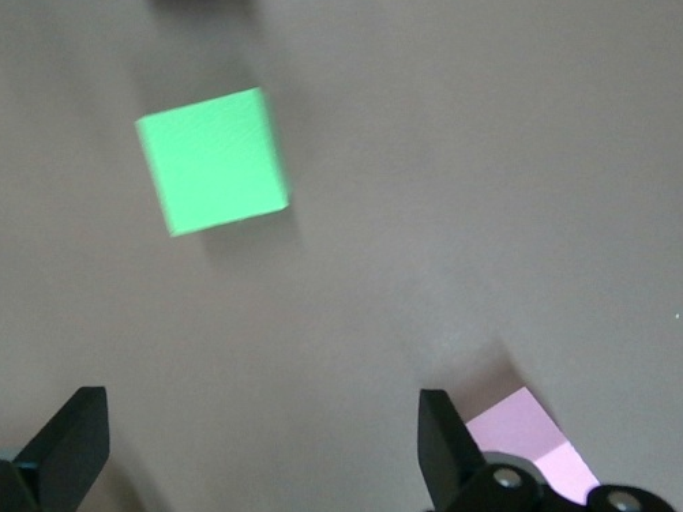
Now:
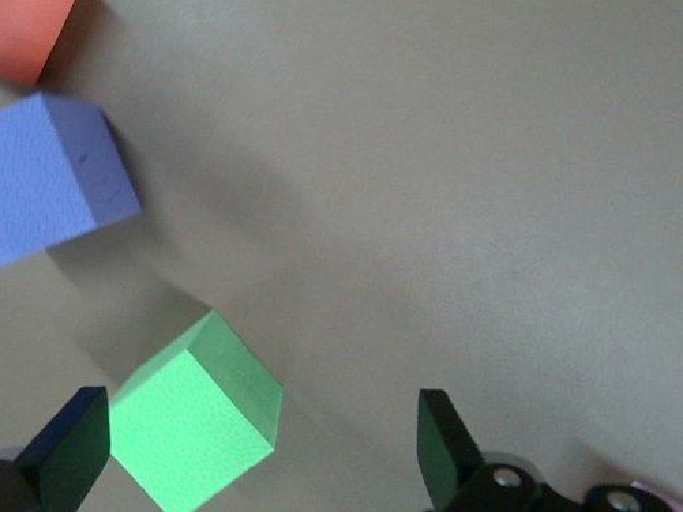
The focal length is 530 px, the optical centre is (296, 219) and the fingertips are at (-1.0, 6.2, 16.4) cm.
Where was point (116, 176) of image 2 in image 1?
out of view
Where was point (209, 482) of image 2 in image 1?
[218, 211]
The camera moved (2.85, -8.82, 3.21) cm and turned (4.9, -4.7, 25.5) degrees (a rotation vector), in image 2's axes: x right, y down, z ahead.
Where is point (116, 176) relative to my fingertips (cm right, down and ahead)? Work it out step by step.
Same point in image 1: out of view, so can't triangulate
Estimated depth ≈ 26.6 cm
Right of the camera = (x - centre x) × depth / focal length = (116 - 296) × 26.6 / 530 = -9.0 cm
Down from the camera = (y - centre y) × depth / focal length = (176 - 219) × 26.6 / 530 = -2.2 cm
From the fingertips = (right, down, depth) - fingertips = (-9.0, -2.2, 26.6) - (-1.0, 6.2, 16.4) = (-8.0, -8.4, 10.2) cm
Would closing now pinch that exact spot? no
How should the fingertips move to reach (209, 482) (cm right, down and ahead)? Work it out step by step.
Same point in image 1: (218, 211)
Lens distortion: small
With the camera's turn undone = (218, 211) rotated by (-4.9, 4.7, -25.5) degrees = (274, 280)
Disparity in y = 280 - 482 = -202 px
Pixels from centre = 280 - 219 = 61 px
Depth = (focal length × move down - pixels from centre × move ahead) / disparity = (530 × (-8.82) - 61 × 3.21) / (-202) = (-4674.6 - 195.81) / (-202) = -4870.41 / (-202) = 24.1 cm
Right of the camera = (x - centre x) × depth / focal length = (209 - 296) × 24.1 / 530 = -4.0 cm
Down from the camera = (y - centre y) × depth / focal length = (482 - 219) × 24.1 / 530 = 12.0 cm
From the fingertips = (right, down, depth) - fingertips = (-4.0, 12.0, 24.1) - (-1.0, 6.2, 16.4) = (-3.0, 5.8, 7.7) cm
Would closing now pinch that exact spot? no
